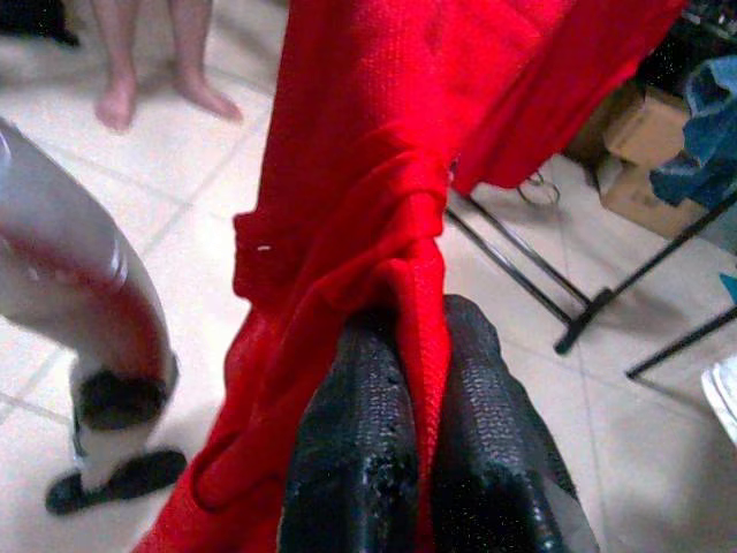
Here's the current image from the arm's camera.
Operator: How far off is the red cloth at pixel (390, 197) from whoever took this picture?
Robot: Around 8.1 centimetres.
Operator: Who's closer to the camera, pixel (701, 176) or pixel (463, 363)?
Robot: Pixel (463, 363).
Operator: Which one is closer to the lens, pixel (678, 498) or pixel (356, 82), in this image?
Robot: Pixel (356, 82).
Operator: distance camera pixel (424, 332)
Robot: Around 6.6 centimetres.
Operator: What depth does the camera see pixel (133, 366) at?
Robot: Around 42.9 centimetres.
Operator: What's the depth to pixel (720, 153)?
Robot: Around 93.4 centimetres.
